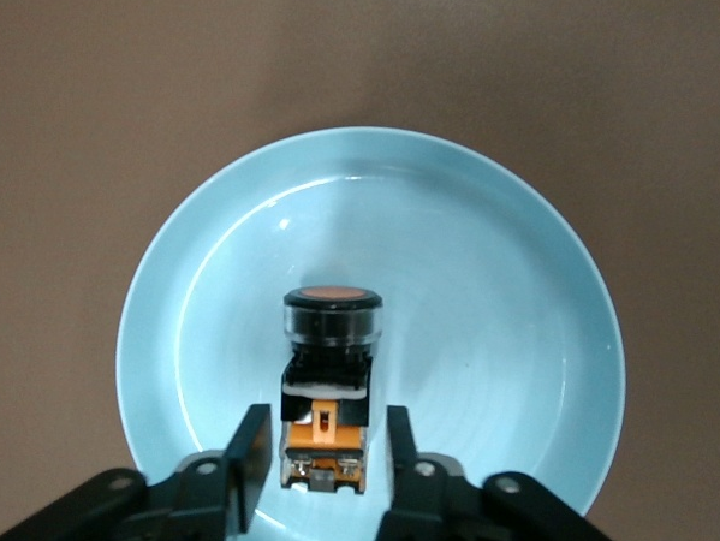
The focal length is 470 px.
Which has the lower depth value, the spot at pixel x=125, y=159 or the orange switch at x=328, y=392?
orange switch at x=328, y=392
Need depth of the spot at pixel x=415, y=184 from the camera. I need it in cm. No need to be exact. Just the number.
17
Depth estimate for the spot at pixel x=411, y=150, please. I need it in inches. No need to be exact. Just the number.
7
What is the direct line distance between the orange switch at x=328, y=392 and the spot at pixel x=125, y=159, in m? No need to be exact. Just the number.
0.13
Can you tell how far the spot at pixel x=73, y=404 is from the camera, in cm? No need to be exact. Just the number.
20
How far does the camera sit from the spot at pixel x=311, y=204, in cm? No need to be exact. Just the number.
18
